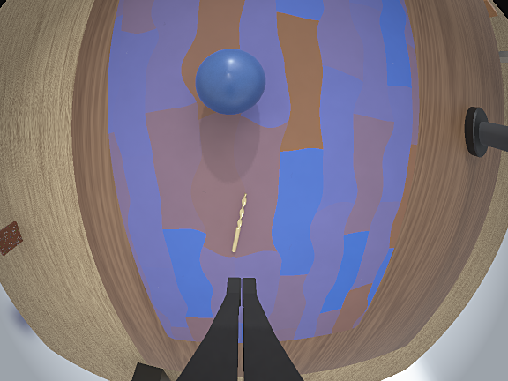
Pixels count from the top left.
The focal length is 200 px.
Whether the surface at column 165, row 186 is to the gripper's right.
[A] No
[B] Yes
A

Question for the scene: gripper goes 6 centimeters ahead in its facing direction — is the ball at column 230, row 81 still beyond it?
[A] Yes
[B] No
B

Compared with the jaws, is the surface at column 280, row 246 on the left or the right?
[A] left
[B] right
B

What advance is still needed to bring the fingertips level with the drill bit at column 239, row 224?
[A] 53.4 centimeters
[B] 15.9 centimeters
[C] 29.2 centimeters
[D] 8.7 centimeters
D

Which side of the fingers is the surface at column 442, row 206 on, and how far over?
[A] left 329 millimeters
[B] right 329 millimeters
B

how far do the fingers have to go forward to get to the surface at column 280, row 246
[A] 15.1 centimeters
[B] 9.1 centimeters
B

